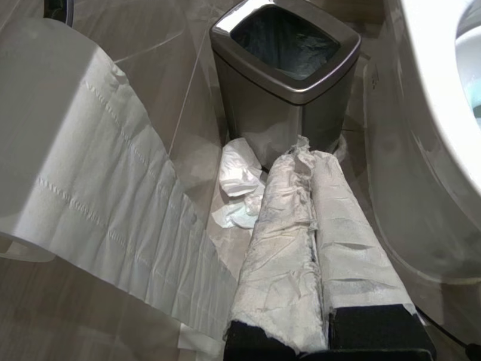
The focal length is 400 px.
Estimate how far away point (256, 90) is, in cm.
63.6
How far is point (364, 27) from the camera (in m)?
1.028
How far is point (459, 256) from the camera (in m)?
0.668
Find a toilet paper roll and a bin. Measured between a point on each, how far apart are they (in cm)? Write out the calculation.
Toilet paper roll: at (45, 170), depth ≈ 15.9 cm
Bin: at (284, 46), depth ≈ 71.2 cm
Difference in the image plane ≈ 26.6 cm
Depth difference = 71.2 − 15.9 = 55.3 cm
Straight-line distance = √(difference in the image plane² + depth difference²) = √(26.6² + 55.3²) = 61.4 cm
